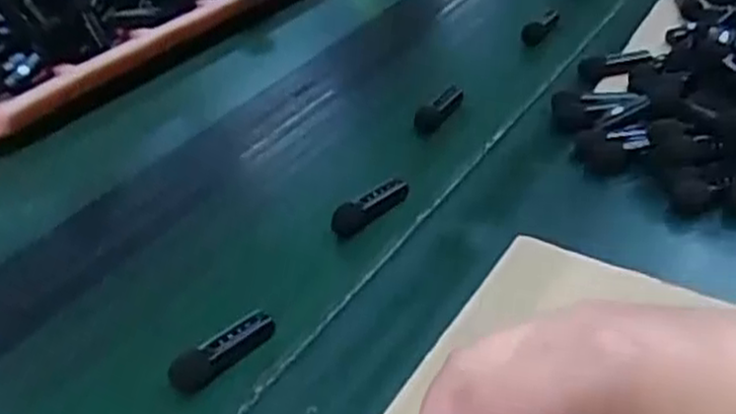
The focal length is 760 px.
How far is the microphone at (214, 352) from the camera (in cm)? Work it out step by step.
Edge pixels: (170, 385), (272, 317)
Actual span across the line of sight ≈ 6.8 cm
Apparent span = √((272 - 170)² + (385 - 317)²) = 123 px
Distance from the camera = focal length · actual span / apparent span = 760 · 6.8 / 123 = 42.0 cm
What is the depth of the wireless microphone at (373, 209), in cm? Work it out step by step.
Edge pixels: (332, 231), (405, 181)
Actual span across the line of sight ≈ 6.1 cm
Apparent span = √((405 - 332)² + (231 - 181)²) = 88 px
Distance from the camera = focal length · actual span / apparent span = 760 · 6.1 / 88 = 52.7 cm
